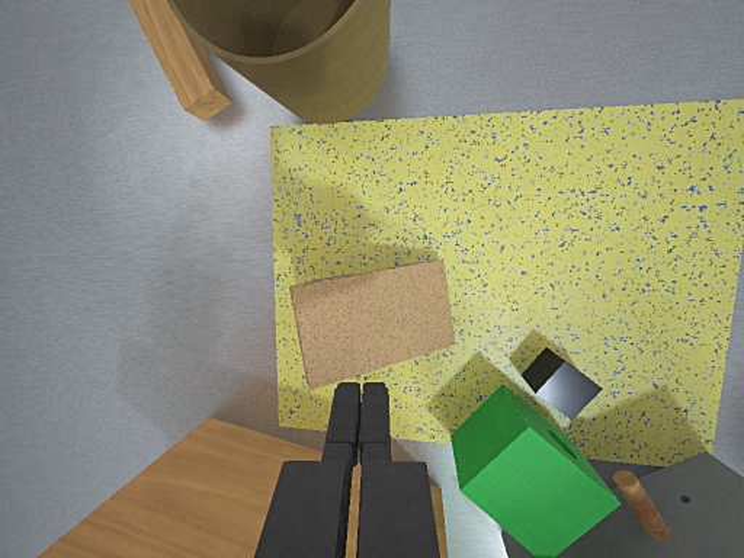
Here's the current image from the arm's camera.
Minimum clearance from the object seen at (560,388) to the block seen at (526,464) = 16mm
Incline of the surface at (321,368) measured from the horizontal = 31 deg
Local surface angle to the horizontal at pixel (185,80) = 0 deg
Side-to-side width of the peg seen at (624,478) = 15mm
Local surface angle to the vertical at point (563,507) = 90 deg
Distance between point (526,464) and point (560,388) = 63mm
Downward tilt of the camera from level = 79 deg
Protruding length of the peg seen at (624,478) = 47mm
